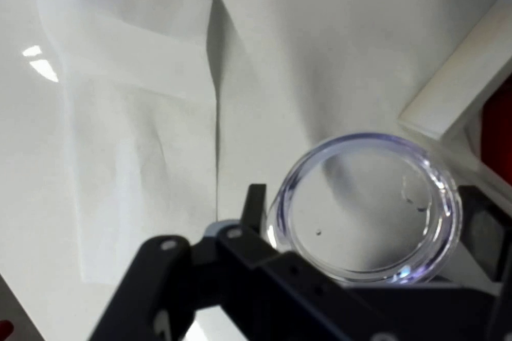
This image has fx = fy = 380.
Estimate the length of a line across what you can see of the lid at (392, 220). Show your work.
Real size: about 7.7 cm
Endpoints: (292, 167), (450, 252)
Apparent size = sqrt((450 - 292)^2 + (252 - 167)^2) = 179 px
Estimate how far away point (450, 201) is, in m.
0.16
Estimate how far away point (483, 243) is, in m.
0.14
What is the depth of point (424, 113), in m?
0.18
